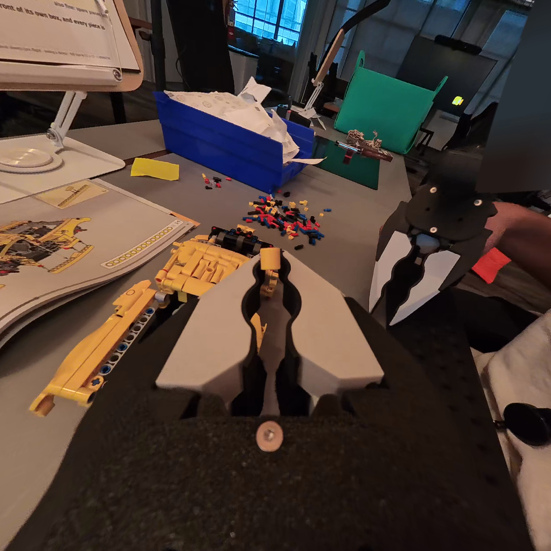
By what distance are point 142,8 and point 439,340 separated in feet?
18.14

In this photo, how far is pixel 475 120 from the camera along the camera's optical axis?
3.08m

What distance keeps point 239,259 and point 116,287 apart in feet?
0.45

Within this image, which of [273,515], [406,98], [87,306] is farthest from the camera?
[406,98]

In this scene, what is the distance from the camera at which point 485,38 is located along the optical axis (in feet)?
14.77

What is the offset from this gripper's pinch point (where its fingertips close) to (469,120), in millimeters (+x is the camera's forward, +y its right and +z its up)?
(3754, 3276, 2607)

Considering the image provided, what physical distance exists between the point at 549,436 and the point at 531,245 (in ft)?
0.68

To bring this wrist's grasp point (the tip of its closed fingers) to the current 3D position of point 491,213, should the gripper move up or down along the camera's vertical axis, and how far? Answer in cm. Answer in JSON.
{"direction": "up", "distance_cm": 4.5}

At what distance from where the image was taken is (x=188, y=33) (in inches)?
40.33

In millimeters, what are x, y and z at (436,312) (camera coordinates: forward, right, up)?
(305, 212, -48)

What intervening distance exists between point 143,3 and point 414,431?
561.5 centimetres

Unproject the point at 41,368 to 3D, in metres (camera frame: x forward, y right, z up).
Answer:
(0.175, -0.177, -0.070)

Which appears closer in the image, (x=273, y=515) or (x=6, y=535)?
(x=273, y=515)

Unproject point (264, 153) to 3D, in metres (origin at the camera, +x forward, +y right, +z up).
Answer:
(0.429, -0.020, 0.225)

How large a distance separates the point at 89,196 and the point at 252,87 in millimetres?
457

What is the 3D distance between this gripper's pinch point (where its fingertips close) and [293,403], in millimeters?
135

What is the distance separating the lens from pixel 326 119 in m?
1.45

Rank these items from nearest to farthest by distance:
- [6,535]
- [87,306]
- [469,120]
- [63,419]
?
[6,535] → [63,419] → [87,306] → [469,120]

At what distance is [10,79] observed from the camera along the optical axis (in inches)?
9.23

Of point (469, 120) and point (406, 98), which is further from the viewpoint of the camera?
point (469, 120)

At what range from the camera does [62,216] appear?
29.1 centimetres

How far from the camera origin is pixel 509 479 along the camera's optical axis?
179mm

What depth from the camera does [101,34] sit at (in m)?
0.31

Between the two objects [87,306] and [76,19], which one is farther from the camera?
[76,19]

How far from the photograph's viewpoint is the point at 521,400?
22.3cm

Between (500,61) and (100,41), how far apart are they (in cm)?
745.1

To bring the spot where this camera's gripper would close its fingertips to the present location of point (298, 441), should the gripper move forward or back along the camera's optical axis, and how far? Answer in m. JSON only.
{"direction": "back", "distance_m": 0.104}
